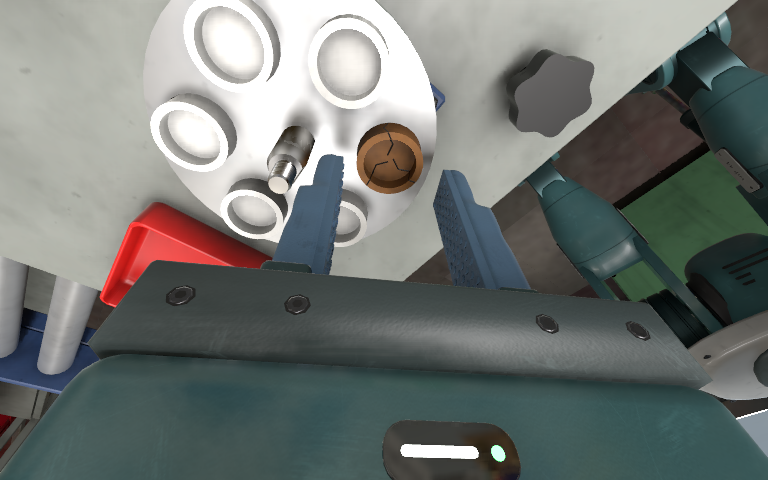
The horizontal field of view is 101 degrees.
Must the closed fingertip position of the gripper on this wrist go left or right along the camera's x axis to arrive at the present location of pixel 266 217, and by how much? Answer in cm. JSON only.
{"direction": "left", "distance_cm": 7.4}

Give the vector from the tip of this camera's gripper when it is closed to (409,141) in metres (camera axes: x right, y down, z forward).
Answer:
(0.009, -0.020, 0.004)

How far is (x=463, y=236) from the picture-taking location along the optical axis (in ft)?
0.365

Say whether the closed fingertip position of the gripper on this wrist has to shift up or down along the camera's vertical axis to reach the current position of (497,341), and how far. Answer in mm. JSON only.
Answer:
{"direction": "down", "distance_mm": 47}

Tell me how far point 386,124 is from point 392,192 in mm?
35

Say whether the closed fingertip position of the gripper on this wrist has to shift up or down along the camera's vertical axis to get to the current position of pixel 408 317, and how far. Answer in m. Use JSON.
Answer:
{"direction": "down", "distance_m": 0.043}

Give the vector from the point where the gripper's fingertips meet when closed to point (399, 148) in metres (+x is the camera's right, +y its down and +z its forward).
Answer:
(0.005, -0.020, 0.015)

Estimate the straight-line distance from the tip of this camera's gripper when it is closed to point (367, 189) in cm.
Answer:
3.6

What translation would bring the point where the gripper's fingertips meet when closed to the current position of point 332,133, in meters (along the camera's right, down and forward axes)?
(-0.030, -0.027, 0.013)

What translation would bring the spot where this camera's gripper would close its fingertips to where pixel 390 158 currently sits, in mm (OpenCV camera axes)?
(0, -15, 18)

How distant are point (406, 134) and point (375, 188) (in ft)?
0.107

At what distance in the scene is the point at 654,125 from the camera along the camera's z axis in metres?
1.090

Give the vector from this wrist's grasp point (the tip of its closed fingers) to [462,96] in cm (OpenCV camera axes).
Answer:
(4.6, -6.2, 4.8)

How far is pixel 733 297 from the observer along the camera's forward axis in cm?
43.2

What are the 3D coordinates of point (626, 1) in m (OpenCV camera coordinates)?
(0.129, -0.127, 0.170)

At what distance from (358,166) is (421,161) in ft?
0.105

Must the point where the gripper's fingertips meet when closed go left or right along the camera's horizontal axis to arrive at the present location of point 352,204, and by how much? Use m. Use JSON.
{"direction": "left", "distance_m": 0.021}

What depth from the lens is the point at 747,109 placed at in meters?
0.454

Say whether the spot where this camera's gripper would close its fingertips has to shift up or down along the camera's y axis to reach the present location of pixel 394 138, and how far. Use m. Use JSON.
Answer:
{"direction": "up", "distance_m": 0.021}

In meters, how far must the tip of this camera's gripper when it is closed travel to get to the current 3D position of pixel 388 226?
0.113
